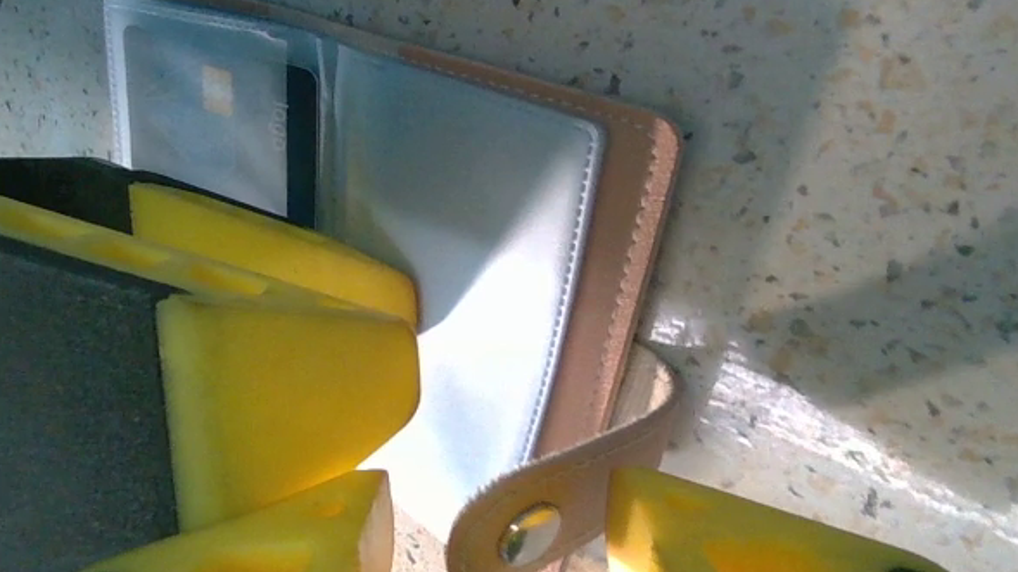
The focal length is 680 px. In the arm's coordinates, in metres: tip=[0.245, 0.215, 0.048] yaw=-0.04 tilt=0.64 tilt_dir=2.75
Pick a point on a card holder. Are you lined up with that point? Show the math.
Card holder: at (469, 227)
Going straight down, the gripper lands at: (498, 501)
Error right in the image: about -0.031 m
Error up in the image: about 0.028 m
Image right, in the arm's axes = (cos(yaw), sin(yaw)) = (cos(-0.04), sin(-0.04)) = (0.999, -0.040)
Image up, in the arm's axes = (-sin(yaw), cos(yaw)) = (0.040, 0.999)
Move = error right * image right + error up * image up = -0.031 * (0.999, -0.040) + 0.028 * (0.040, 0.999) = (-0.030, 0.029) m
Goal = tip + move = (0.245, 0.215) + (-0.030, 0.029) = (0.215, 0.244) m
Length of the move = sqrt((-0.030)^2 + 0.029^2) = 0.042 m
Lined up (within 0.02 m)? 0.042 >= 0.02, so no
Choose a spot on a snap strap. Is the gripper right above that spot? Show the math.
Snap strap: at (572, 495)
Going straight down, the gripper lands at: (498, 501)
Error right in the image: about 0.009 m
Error up in the image: about 0.000 m
Image right, in the arm's axes = (cos(yaw), sin(yaw)) = (cos(-0.04), sin(-0.04)) = (0.999, -0.040)
Image up, in the arm's axes = (-sin(yaw), cos(yaw)) = (0.040, 0.999)
Move = error right * image right + error up * image up = 0.009 * (0.999, -0.040) + 0.000 * (0.040, 0.999) = (0.009, 0.000) m
Goal = tip + move = (0.245, 0.215) + (0.009, 0.000) = (0.254, 0.215) m
Length of the move = sqrt(0.009^2 + 0.000^2) = 0.009 m
Lined up (within 0.02 m)? 0.009 < 0.02, so yes
